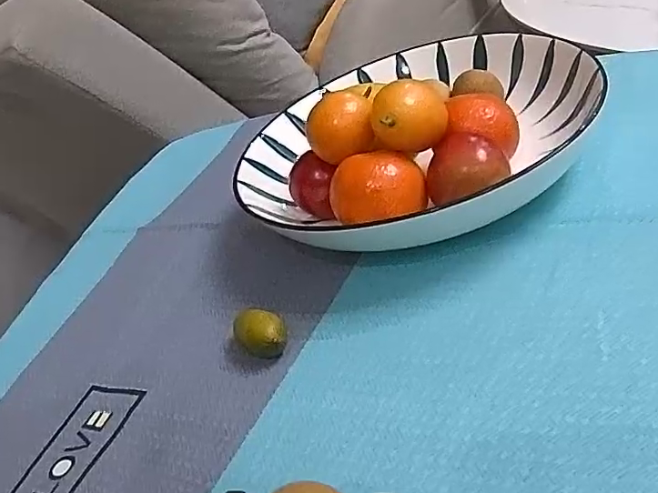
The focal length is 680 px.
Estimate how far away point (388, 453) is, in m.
0.207
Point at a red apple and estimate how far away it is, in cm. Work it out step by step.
Position in the image: (470, 163)
Opposite edges: (427, 175), (501, 150)
Span in pixels = sqrt((501 - 427)**2 + (175 - 150)**2) = 78 px
True span ~ 3.0 cm
Distance from the camera = focal length * true span / span in pixels = 680 * 3.0 / 78 = 26.2 cm
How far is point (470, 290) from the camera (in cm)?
24.5
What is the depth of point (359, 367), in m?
0.240
